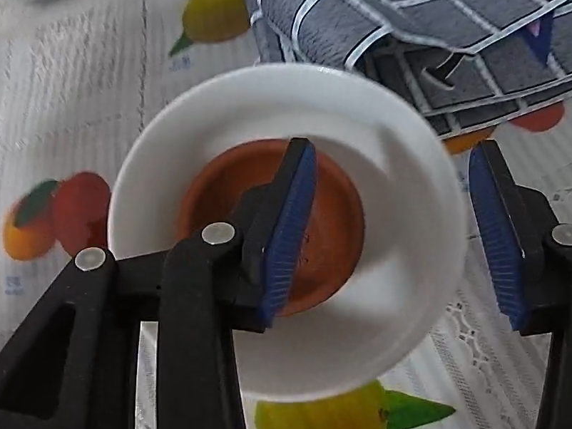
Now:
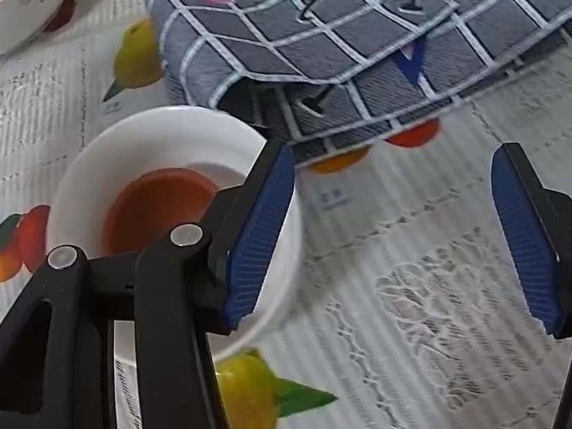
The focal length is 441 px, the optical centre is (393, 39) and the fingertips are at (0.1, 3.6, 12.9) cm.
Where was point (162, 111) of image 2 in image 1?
[267, 69]
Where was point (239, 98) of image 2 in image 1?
[363, 61]
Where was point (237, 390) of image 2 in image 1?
[335, 404]
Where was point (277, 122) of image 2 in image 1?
[401, 93]
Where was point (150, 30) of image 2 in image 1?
out of view
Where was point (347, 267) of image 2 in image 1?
[471, 262]
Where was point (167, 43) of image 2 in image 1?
out of view
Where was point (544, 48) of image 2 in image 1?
out of view
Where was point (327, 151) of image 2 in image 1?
[451, 129]
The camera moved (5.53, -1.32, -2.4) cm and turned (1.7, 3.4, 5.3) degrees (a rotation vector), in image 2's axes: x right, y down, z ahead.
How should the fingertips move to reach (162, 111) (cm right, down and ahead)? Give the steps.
Same point in image 1: (267, 69)
Lens distortion: too large to triangulate
Depth by eye ≈ 18.9 cm
Right of the camera ≈ -11.1 cm
Down from the camera ≈ 3.4 cm
From the fingertips = (right, down, depth) - fingertips = (-11.1, 3.4, 18.9) - (0.1, 3.6, 12.9) = (-11.2, -0.2, 6.0) cm
Between the fingers? no
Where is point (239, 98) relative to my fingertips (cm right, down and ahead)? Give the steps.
Same point in image 1: (363, 61)
Lens distortion: too large to triangulate
Depth by eye ≈ 23.8 cm
Right of the camera ≈ -8.8 cm
Down from the camera ≈ 3.3 cm
From the fingertips = (right, down, depth) - fingertips = (-8.8, 3.3, 23.8) - (0.1, 3.6, 12.9) = (-8.9, -0.3, 10.9) cm
Between the fingers? no
